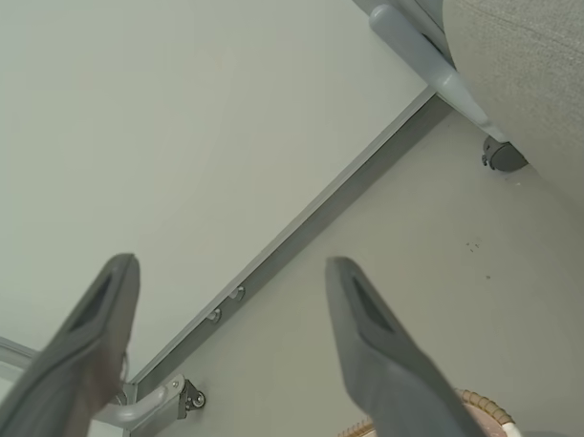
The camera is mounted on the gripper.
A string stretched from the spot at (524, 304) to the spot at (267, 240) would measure 504 millimeters.
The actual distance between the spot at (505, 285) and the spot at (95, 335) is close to 657 millimeters.
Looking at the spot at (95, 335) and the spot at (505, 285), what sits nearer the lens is the spot at (95, 335).
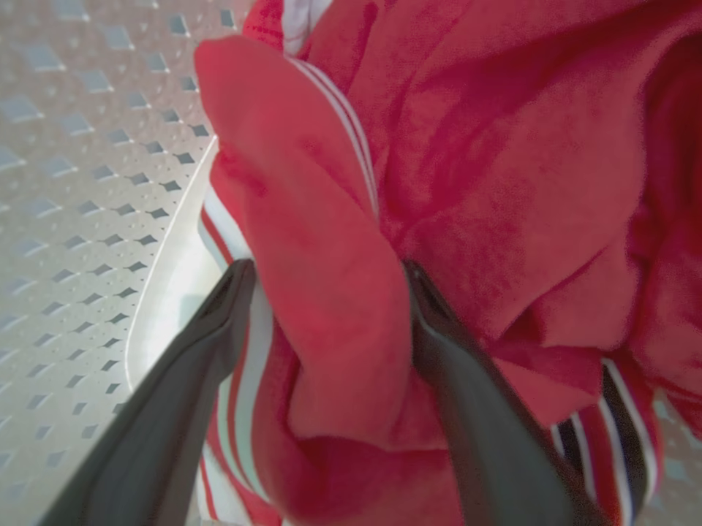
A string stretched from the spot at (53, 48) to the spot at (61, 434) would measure 149 millimeters.
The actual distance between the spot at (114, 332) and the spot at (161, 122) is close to 107 millimeters.
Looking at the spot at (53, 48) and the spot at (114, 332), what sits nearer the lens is the spot at (53, 48).
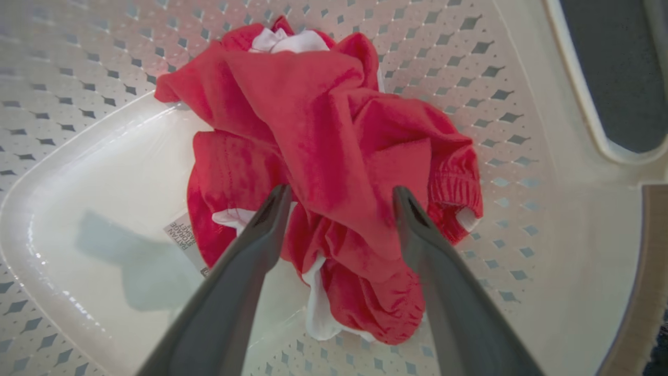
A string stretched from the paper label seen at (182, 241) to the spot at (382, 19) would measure 203 millimeters.
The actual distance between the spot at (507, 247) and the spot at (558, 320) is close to 41 millimeters.
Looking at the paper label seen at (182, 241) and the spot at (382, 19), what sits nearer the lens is the spot at (382, 19).
